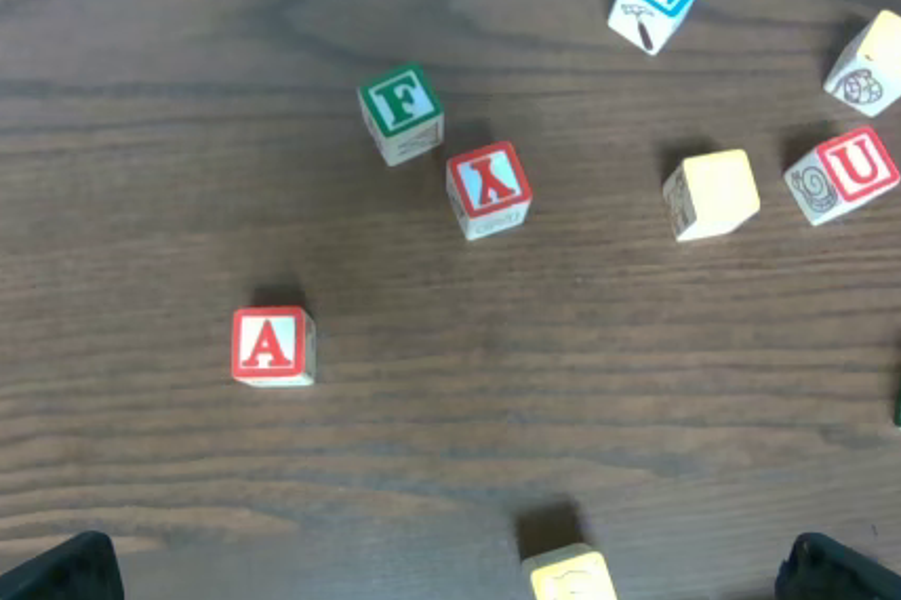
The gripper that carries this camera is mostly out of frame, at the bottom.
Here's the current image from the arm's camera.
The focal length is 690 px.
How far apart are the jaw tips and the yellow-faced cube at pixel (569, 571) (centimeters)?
about 19.2 centimeters
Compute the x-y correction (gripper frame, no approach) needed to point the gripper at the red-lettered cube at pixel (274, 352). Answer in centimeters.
7.0 centimeters left and 6.1 centimeters down
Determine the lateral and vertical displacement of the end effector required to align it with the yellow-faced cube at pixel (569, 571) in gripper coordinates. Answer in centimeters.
5.0 centimeters right and 13.2 centimeters down
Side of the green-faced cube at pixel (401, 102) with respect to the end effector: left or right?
left
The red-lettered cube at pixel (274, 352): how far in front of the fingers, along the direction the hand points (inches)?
about 7.1 inches
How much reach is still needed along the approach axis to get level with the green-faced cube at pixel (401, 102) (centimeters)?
about 25.0 centimeters
